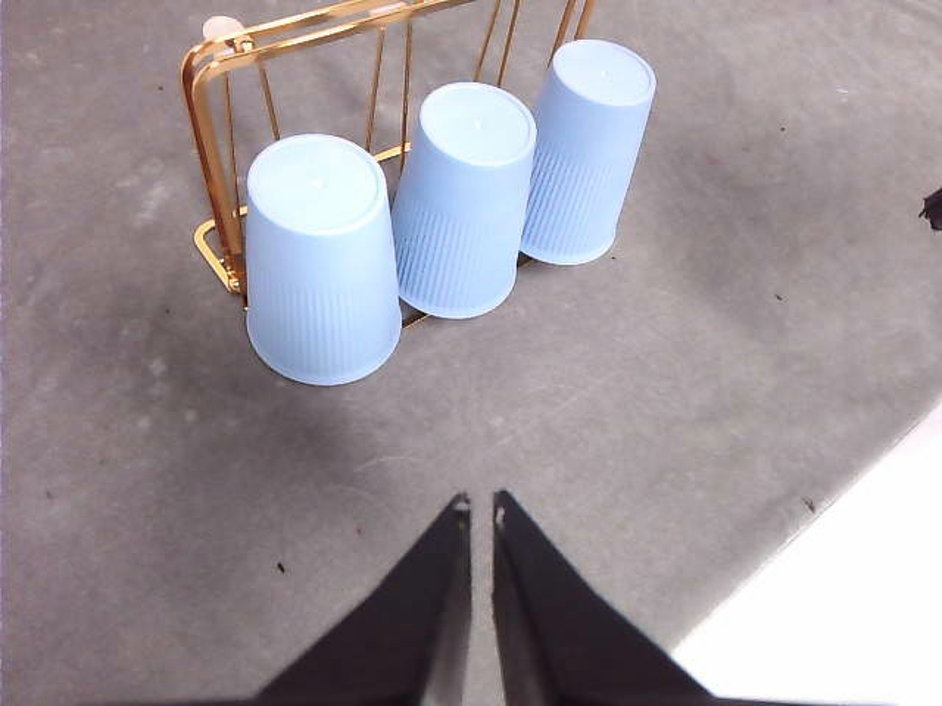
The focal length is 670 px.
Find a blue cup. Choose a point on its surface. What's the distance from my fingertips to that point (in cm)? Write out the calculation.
Where the fingertips would meet: pixel (487, 514), depth ≈ 12.3 cm
Blue cup: pixel (593, 103), depth ≈ 33.7 cm
Ahead = object depth − fingertip depth = 33.7 − 12.3 = 21.4 cm
Right of the fingertips ≈ 5.5 cm
Down from the fingertips ≈ -15.5 cm
Total distance = √(ahead² + right² + down²) = √(21.4² + 5.5² + (-15.5)²) = 27.0 cm
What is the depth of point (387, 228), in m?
0.302
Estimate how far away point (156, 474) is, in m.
0.357
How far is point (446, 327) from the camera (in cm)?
43.3
